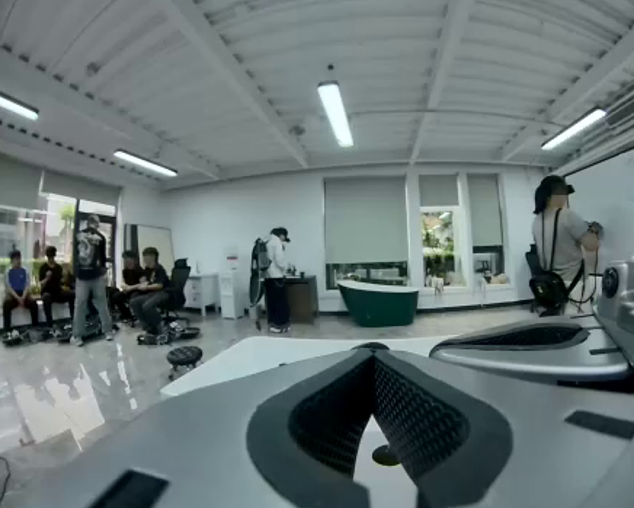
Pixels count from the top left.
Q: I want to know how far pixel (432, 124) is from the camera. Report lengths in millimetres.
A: about 2548mm
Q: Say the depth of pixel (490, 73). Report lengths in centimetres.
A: about 137.7cm
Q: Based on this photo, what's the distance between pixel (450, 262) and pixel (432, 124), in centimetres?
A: about 245.2cm
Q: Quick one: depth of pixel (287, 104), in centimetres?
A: about 240.7cm
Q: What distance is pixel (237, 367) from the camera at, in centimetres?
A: about 112.3cm
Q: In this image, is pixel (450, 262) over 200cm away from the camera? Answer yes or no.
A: yes
